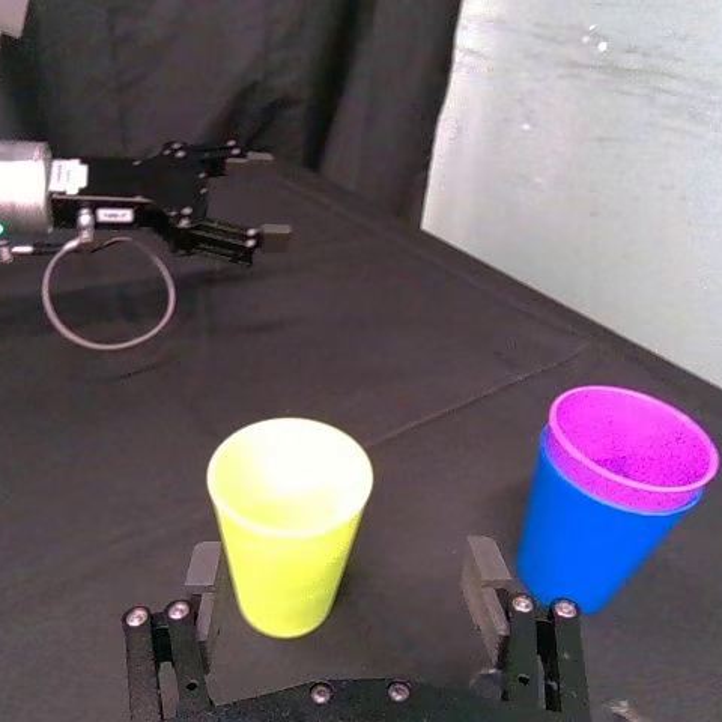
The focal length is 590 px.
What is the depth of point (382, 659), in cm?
25.7
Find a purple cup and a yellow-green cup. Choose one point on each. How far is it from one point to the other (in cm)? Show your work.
Purple cup: pixel (626, 447), depth ~ 27.5 cm
Yellow-green cup: pixel (289, 480), depth ~ 26.4 cm
Difference in the image plane ~ 15.7 cm
Depth difference = 27.5 - 26.4 = 1.1 cm
Total distance = sqrt(difference in the image plane**2 + depth difference**2) = sqrt(15.7**2 + 1.1**2) = 15.7 cm
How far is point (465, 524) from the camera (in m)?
0.322
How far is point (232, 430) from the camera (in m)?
0.374
